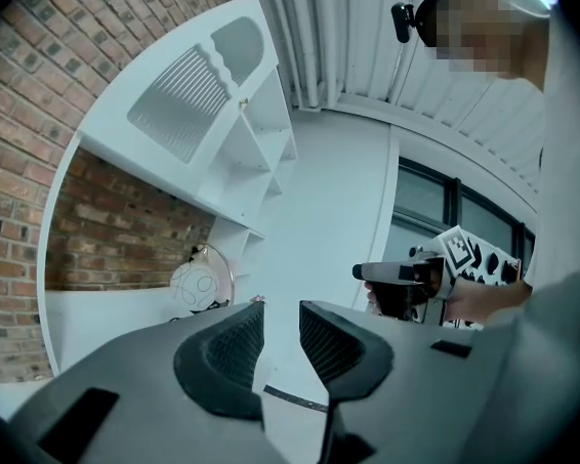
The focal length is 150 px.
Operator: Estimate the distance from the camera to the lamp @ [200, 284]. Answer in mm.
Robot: 340 mm.
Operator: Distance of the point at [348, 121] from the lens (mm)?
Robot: 1375 mm.
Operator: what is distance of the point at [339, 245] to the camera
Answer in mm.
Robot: 1126 mm.
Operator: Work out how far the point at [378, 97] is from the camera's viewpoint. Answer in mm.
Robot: 1227 mm.
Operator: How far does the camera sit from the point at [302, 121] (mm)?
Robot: 1433 mm.
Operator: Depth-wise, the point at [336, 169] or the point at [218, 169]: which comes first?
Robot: The point at [218, 169].
